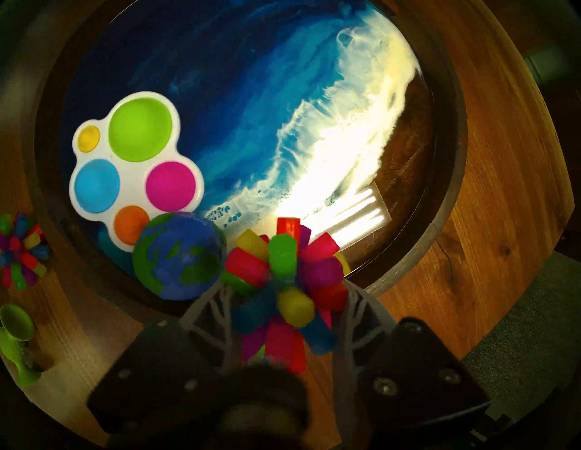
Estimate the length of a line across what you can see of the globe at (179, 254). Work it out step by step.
Real size ≈ 6.0 cm
Edges: (164, 299), (194, 214)
Size in the image = sqrt((194 - 164)^2 + (299 - 214)^2) = 90 px
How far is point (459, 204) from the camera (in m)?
0.246
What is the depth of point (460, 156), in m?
0.194
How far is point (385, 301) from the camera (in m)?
0.231
